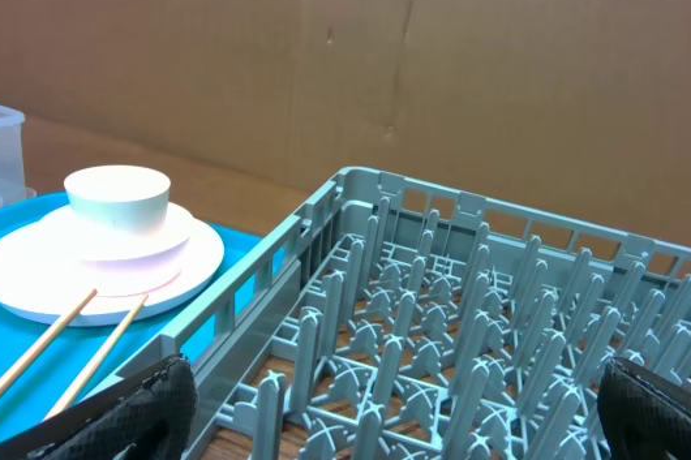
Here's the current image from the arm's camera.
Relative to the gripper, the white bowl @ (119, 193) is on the left.
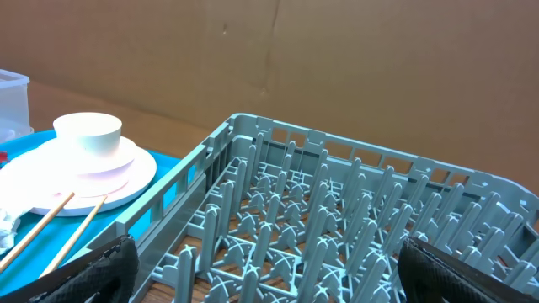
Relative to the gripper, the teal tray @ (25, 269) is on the left.
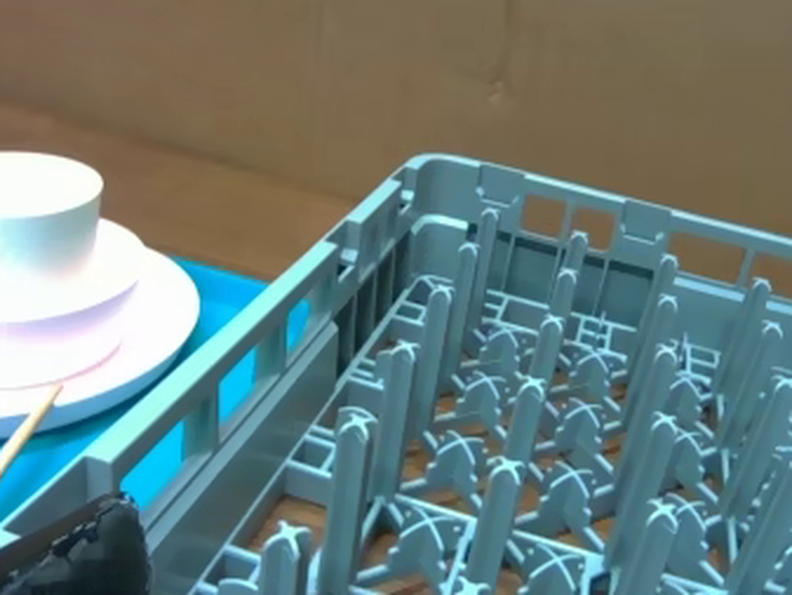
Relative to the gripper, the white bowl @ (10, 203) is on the left.
